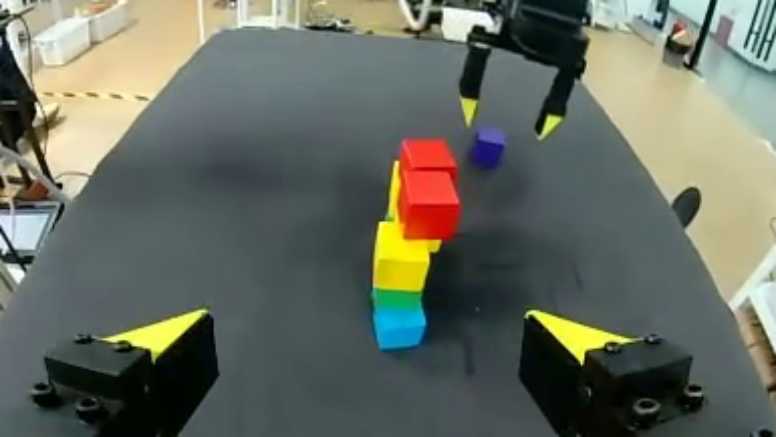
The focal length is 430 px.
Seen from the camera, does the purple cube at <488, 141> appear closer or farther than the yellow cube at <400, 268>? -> Farther.
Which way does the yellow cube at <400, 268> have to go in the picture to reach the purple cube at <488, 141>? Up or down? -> Up.
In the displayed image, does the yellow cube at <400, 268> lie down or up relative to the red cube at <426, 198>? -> Down.
